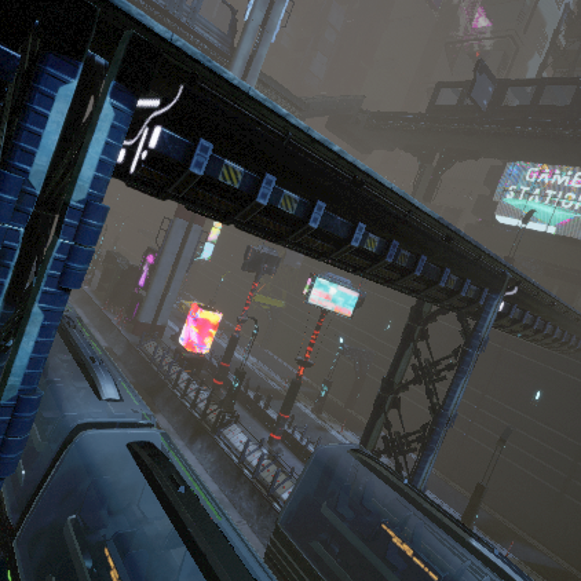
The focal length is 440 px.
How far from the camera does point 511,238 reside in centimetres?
3832

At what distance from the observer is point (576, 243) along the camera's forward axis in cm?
3390

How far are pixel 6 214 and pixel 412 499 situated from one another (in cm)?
1111

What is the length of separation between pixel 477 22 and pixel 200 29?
1553 inches

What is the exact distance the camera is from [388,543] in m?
11.3

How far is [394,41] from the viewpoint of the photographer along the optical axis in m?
61.2

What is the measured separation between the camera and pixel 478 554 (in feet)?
33.1

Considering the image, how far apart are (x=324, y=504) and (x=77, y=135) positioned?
11.1 m

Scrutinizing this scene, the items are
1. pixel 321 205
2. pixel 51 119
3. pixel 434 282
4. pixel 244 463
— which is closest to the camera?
pixel 51 119

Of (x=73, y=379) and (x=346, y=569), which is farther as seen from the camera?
(x=73, y=379)

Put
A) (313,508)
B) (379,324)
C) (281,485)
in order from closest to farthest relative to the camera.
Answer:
(313,508) < (281,485) < (379,324)

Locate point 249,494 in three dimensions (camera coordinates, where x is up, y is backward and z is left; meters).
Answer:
(-8.74, -19.07, 1.66)

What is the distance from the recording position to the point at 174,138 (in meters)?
6.91

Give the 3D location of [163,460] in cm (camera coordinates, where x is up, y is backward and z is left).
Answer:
(-340, -907, 250)

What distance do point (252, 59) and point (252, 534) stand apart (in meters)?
29.4

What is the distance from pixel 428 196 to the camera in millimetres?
37783

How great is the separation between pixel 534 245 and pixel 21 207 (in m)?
39.5

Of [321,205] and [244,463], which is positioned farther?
[244,463]

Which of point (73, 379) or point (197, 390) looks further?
point (197, 390)

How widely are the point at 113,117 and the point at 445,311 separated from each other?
13791 mm

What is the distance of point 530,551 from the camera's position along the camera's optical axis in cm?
2181

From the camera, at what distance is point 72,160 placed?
7599 mm

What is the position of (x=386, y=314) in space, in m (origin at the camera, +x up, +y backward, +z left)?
(-1.87, -34.00, -7.60)
